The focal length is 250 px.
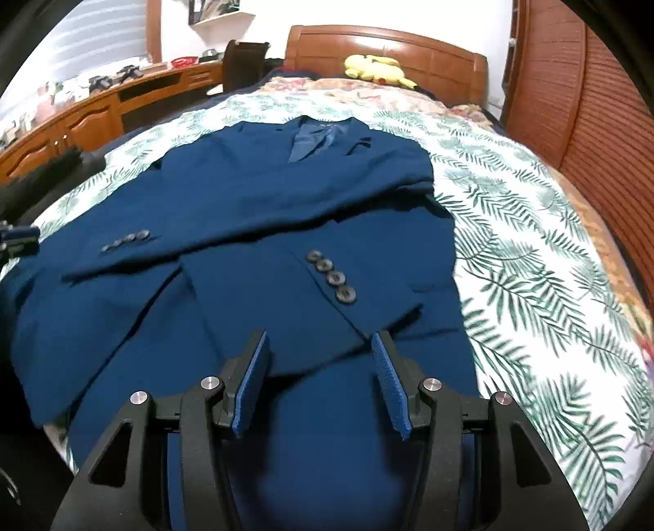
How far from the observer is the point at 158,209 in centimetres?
24.3

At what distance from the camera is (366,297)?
0.168 meters

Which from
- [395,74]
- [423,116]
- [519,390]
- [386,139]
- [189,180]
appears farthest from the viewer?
[395,74]

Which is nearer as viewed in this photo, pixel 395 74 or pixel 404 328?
pixel 404 328

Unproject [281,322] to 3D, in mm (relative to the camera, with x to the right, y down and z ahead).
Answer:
(-24, 31, 149)

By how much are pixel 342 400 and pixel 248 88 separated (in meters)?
1.578

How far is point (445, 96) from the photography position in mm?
1224

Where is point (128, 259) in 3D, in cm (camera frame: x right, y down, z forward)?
(-15.6, -0.9, 16.1)

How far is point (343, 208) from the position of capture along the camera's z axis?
247mm

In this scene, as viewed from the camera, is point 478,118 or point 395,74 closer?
point 478,118

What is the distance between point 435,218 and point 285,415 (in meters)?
0.242

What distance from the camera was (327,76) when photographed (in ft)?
4.132

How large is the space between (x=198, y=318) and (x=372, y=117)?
0.743m

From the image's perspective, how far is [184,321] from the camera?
0.476 ft

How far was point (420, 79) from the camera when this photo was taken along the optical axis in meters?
1.211

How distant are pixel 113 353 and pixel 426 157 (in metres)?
0.481

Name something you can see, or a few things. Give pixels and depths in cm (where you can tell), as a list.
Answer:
- wooden desk (82, 119)
- navy blue suit jacket (254, 204): 22.7 cm
- white palm-leaf cover (531, 266): 22.8 cm

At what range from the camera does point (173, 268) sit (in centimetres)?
16.7
